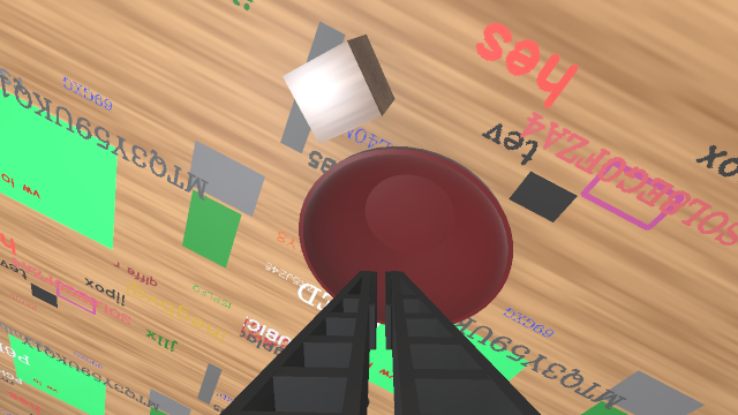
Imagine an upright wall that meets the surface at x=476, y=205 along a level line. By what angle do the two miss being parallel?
42°.
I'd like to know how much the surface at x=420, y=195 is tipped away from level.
0°.
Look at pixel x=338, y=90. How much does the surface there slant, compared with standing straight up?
90°.
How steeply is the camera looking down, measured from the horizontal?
58°.
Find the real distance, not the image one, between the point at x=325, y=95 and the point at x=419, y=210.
7 centimeters.
